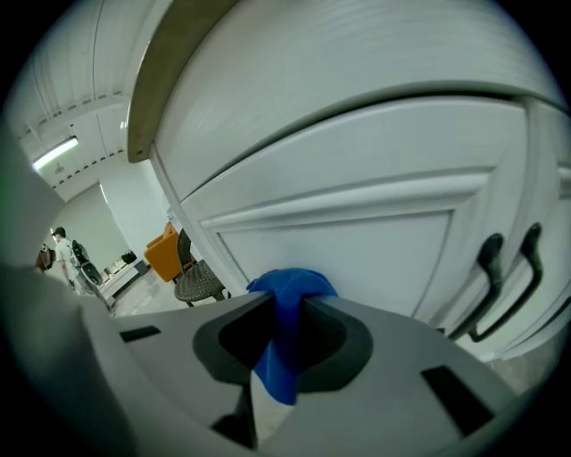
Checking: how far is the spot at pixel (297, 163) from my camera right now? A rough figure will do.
6 cm.
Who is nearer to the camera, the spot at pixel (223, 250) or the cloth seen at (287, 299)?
The cloth seen at (287, 299).
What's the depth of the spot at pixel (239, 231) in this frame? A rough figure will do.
12 cm.
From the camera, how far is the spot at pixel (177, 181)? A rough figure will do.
12 cm.
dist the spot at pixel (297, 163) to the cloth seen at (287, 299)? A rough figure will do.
9 cm.
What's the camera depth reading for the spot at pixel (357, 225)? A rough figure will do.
7 cm.
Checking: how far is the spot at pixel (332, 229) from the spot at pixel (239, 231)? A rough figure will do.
8 cm.
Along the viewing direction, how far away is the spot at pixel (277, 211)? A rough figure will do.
8 cm.
